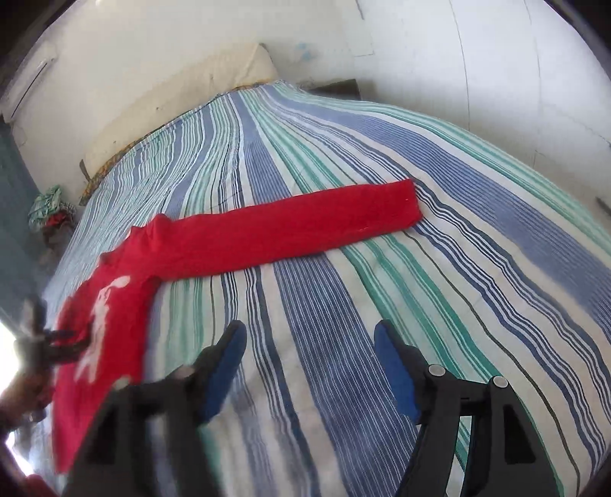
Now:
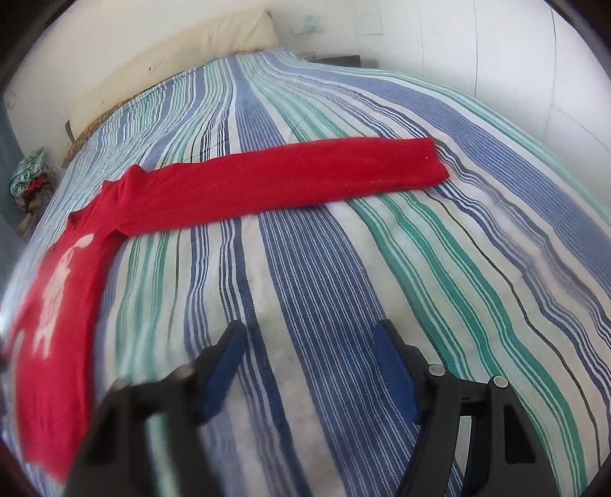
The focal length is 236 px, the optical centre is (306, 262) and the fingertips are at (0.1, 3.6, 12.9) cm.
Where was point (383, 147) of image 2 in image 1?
[370, 194]
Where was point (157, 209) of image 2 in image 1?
[187, 257]
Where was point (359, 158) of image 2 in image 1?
[350, 207]
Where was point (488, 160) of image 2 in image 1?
[462, 190]
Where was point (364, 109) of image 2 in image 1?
[356, 154]
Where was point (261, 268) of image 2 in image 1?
[277, 306]
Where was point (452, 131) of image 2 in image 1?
[430, 167]
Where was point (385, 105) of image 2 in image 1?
[373, 148]
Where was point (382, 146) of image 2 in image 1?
[369, 193]
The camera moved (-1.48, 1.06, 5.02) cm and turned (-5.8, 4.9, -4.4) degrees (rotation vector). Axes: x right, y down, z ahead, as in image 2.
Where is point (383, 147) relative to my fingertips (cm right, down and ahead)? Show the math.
In image 1: (370, 194)
Lens distortion: too large to triangulate
Depth by eye ≈ 17.6 cm
Right of the camera ≈ 6.5 cm
Down from the camera ≈ -9.8 cm
From the fingertips = (right, down, depth) − fingertips = (6.5, -9.8, 17.6) − (0.1, 3.6, 12.9) = (6.4, -13.4, 4.7) cm
Would the fingertips close on that exact spot? no
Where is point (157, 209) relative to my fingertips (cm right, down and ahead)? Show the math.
In image 1: (187, 257)
Lens distortion: too large to triangulate
Depth by eye ≈ 20.1 cm
Right of the camera ≈ -15.2 cm
Down from the camera ≈ -5.4 cm
From the fingertips = (right, down, depth) − fingertips = (-15.2, -5.4, 20.1) − (0.1, 3.6, 12.9) = (-15.3, -9.0, 7.2) cm
Would the fingertips close on that exact spot? no
